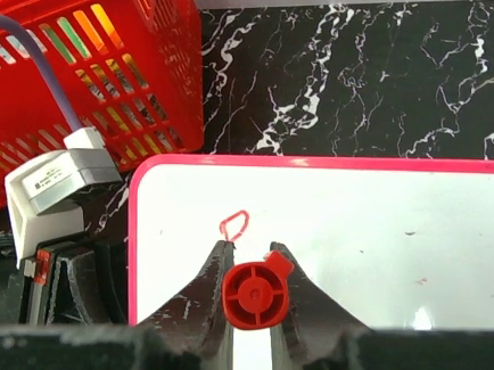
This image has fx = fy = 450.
[request] How far from the camera would you say the whiteboard at (419, 244) is (cm)? Number only.
[reply] 20.1
[request] open gripper how much for the red marker at (254, 285) (cm)? Number only.
[reply] 1.3
